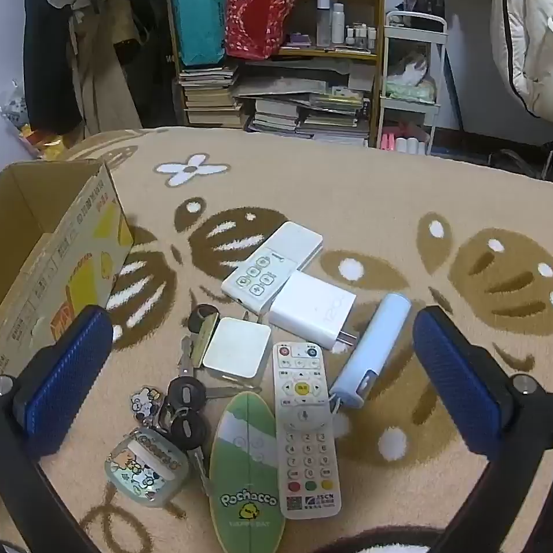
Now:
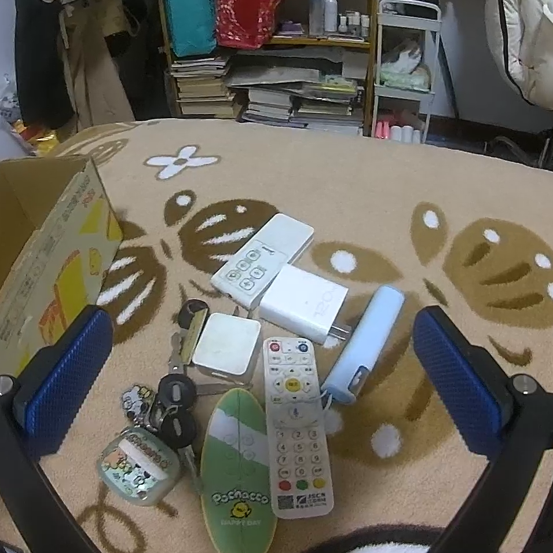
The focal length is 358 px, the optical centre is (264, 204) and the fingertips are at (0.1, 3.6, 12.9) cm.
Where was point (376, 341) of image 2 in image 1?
[383, 347]
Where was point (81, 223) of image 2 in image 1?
[94, 227]
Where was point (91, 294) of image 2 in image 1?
[102, 297]
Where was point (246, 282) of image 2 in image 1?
[256, 288]
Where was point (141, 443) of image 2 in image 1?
[150, 444]
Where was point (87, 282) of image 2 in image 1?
[98, 285]
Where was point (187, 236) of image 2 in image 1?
[198, 242]
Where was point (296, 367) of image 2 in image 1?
[305, 372]
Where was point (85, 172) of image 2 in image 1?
[98, 176]
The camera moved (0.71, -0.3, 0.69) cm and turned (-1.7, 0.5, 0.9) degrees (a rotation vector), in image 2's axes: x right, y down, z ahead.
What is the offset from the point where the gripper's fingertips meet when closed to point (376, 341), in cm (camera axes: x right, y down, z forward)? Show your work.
In image 1: (383, 347)
Lens distortion: too large to triangulate
Estimated depth: about 25.6 cm
Right of the camera: about 8.8 cm
Down from the camera: about 10.7 cm
From the fingertips = (right, down, depth) - fingertips = (8.8, 10.7, 25.6) - (0.1, 3.6, 12.9) = (8.7, 7.1, 12.7) cm
Between the fingers? no
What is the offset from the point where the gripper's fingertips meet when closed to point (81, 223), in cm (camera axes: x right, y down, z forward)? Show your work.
In image 1: (94, 227)
Lens distortion: too large to triangulate
Estimated depth: about 29.2 cm
Right of the camera: about -16.5 cm
Down from the camera: about 1.7 cm
From the fingertips = (right, down, depth) - fingertips = (-16.5, 1.7, 29.2) - (0.1, 3.6, 12.9) = (-16.6, -1.9, 16.3) cm
Between the fingers? no
